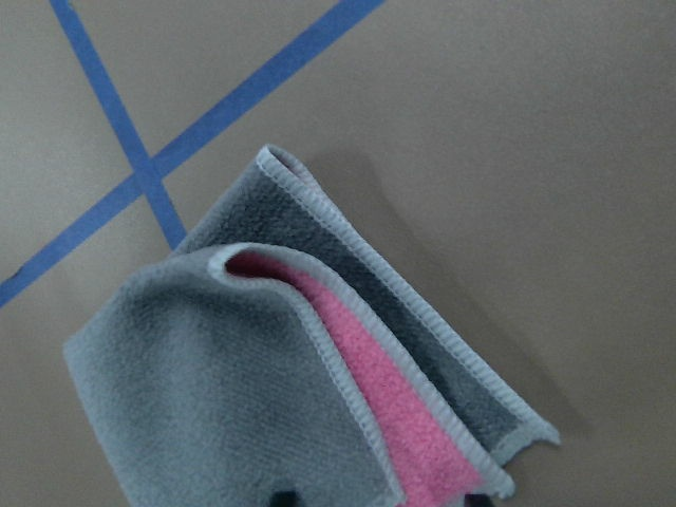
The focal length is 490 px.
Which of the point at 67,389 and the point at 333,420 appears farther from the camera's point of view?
the point at 67,389

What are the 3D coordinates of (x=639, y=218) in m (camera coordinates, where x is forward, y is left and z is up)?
(0.135, -0.084, 0.009)

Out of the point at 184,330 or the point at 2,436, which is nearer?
the point at 184,330

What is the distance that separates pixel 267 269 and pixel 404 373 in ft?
0.174

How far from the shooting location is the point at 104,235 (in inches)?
8.31

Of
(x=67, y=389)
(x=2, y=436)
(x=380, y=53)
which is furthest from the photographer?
(x=2, y=436)

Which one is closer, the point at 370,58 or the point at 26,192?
the point at 370,58

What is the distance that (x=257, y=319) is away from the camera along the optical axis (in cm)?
15.9

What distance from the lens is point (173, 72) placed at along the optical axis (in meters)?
0.191

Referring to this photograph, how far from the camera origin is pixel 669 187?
0.434 feet

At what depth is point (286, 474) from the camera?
0.154 m

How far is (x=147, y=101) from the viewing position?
197 mm

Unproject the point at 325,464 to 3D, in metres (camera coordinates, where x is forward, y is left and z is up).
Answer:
(0.152, 0.004, -0.066)

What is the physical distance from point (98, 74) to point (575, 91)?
0.605 feet

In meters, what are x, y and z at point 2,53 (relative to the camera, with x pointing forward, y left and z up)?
(0.228, 0.158, 0.094)

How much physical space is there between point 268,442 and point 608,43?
15.5 cm

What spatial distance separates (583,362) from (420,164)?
0.253 ft

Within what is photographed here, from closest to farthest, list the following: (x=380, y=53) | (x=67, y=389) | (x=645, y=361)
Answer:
1. (x=645, y=361)
2. (x=380, y=53)
3. (x=67, y=389)

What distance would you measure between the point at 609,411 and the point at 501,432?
0.103 ft

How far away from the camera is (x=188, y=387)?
0.162 m

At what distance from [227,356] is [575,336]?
0.108m

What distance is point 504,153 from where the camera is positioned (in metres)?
0.147

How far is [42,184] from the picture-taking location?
223 millimetres
